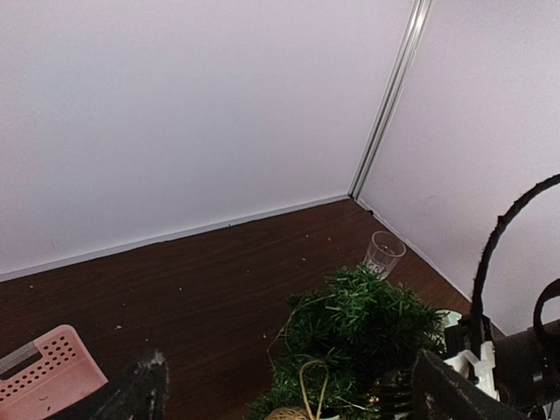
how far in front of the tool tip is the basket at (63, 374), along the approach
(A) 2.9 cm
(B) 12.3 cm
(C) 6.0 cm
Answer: B
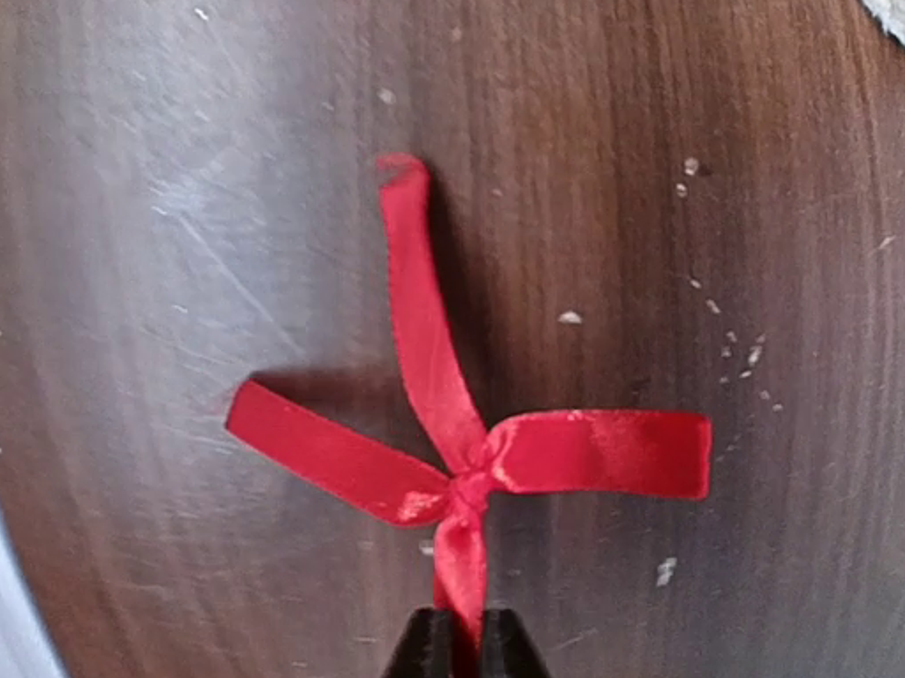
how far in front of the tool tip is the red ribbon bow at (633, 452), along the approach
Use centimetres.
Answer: 1.2 cm.
